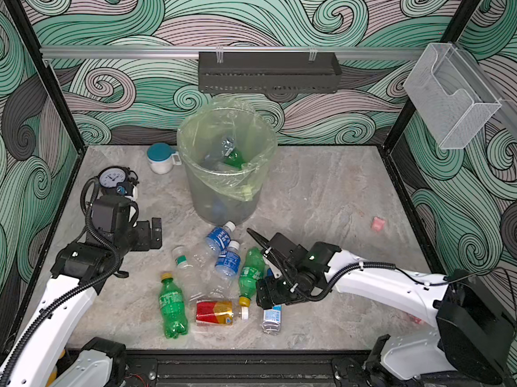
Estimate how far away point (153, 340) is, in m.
0.805
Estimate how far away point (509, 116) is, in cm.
73.1
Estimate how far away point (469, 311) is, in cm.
47.6
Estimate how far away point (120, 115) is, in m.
1.161
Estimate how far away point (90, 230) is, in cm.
56.2
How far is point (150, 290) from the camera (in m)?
0.885
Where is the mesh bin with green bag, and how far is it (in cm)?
(229, 196), 84.5 cm
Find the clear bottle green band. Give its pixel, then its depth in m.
(192, 279), 0.894 m
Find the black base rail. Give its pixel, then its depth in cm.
(188, 373), 76.5 cm
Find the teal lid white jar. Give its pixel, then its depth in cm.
(162, 158), 109.3 cm
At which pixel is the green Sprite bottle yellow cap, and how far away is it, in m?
(174, 318), 0.784 m
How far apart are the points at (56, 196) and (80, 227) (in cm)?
18.3
